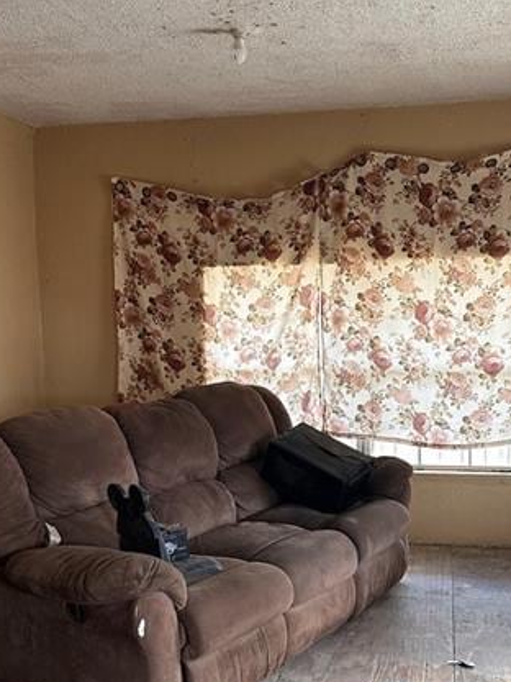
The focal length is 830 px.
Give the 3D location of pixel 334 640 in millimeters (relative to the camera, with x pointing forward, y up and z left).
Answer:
(3162, -1167, -310)

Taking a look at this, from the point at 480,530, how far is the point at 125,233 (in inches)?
101

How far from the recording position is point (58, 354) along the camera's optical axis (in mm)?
4891

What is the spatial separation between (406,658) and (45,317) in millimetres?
2929

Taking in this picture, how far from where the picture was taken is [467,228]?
4.31m

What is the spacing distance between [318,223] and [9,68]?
1704 mm

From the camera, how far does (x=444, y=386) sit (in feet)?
14.4

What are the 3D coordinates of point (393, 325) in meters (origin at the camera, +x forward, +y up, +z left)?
(4.44, 0.08, -0.73)

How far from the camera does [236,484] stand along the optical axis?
3.76 m

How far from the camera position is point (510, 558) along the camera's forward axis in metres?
4.19

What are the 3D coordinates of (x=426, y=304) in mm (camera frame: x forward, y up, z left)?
(4381, 187, -896)

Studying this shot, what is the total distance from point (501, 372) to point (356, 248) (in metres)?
1.00

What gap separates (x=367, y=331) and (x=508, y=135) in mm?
1214

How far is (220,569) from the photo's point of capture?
9.24ft

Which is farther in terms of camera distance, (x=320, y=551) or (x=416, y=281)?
(x=416, y=281)

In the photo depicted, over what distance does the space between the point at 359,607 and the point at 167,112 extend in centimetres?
276

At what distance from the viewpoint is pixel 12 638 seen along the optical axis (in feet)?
8.61

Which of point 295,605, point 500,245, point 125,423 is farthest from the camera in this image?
point 500,245

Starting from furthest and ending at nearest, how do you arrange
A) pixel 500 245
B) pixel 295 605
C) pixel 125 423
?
pixel 500 245
pixel 125 423
pixel 295 605

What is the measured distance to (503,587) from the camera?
3.75 metres

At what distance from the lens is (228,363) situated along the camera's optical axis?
464cm

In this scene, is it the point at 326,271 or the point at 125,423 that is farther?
the point at 326,271
